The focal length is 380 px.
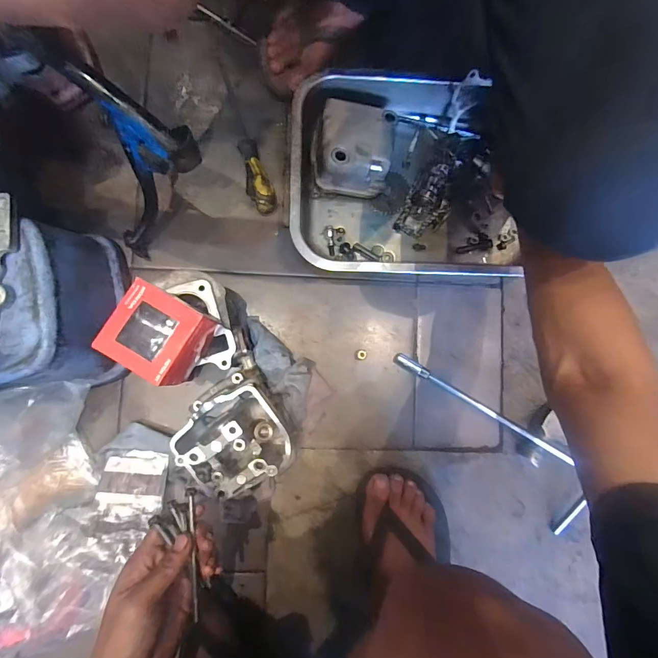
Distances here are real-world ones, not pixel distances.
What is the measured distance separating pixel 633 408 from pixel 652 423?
0.013 m

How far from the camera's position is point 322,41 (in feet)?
1.667

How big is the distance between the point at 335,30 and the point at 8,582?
789mm

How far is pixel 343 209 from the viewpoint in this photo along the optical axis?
531 mm

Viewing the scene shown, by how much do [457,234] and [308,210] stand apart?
218 mm

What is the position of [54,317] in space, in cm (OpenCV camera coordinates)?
(-27.1, -1.1, 37.3)

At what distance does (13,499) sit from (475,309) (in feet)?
2.032

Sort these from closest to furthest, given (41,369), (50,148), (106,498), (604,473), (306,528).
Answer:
(604,473) → (41,369) → (50,148) → (106,498) → (306,528)

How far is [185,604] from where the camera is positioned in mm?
356

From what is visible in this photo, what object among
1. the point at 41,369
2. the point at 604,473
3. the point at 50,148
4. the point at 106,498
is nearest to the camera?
the point at 604,473

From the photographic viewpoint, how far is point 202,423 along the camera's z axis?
0.496 m

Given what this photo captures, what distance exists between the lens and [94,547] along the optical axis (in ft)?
1.423

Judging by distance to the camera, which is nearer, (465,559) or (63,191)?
(63,191)

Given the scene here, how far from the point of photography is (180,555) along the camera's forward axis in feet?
1.128

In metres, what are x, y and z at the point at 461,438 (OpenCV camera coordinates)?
(0.184, 0.153, 0.526)

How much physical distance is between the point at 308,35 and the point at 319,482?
59.9 cm

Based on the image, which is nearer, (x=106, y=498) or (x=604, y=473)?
(x=604, y=473)

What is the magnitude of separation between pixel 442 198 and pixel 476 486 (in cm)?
40.2

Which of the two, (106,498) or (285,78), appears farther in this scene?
(285,78)

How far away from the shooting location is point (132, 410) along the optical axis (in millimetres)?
517

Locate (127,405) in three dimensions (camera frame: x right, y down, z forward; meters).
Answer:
(-0.273, 0.104, 0.513)

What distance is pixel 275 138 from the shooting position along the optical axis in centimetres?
52.8

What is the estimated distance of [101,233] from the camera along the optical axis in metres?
0.490
